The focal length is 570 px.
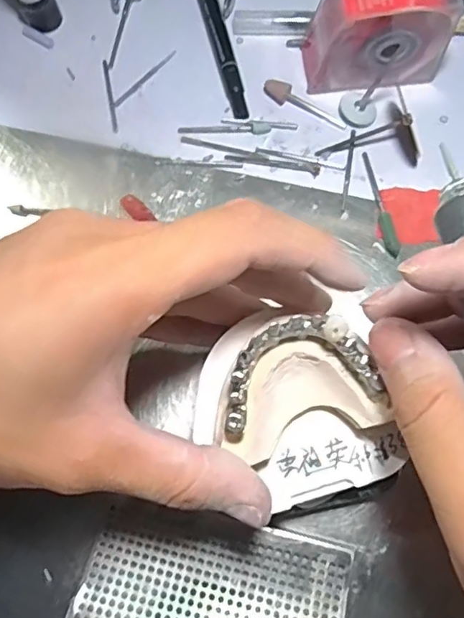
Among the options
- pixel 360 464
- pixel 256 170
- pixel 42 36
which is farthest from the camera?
pixel 42 36

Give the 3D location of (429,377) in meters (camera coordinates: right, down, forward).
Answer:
(0.055, 0.019, 0.160)

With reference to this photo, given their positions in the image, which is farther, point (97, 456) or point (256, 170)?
point (256, 170)

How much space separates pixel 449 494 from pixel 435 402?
0.077 ft

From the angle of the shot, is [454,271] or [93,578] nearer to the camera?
[454,271]

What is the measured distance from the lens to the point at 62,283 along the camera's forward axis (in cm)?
15.1

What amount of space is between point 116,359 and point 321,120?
0.18 metres

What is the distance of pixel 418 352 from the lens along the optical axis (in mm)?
166

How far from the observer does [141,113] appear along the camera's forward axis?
0.29m

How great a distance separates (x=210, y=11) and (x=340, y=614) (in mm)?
285

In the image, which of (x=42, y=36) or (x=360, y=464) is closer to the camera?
(x=360, y=464)

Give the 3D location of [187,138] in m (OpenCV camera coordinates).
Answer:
(-0.022, -0.086, 0.284)

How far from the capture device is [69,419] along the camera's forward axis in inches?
6.24

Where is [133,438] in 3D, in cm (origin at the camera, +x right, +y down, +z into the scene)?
(-2.9, 3.7, 16.9)

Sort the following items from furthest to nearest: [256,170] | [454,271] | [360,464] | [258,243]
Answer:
[256,170] → [360,464] → [258,243] → [454,271]

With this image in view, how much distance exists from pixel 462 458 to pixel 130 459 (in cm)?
9.1

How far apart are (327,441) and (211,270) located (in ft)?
0.29

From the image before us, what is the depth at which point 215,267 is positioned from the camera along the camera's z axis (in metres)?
0.16

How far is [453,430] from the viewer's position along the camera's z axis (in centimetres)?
15.2

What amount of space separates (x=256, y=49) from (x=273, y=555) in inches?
9.48

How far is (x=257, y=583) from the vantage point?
222mm

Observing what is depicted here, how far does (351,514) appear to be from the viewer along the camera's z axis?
236 millimetres

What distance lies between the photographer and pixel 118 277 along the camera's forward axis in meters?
0.15
